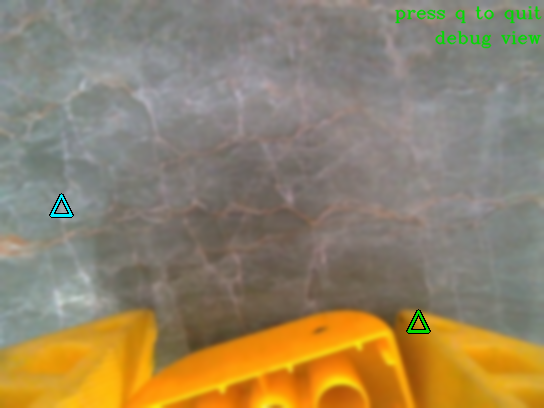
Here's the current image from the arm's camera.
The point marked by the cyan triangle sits 9.2 cm from the camera.
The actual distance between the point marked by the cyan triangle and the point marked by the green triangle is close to 10.0 cm.
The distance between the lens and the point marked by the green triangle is 8.1 cm.
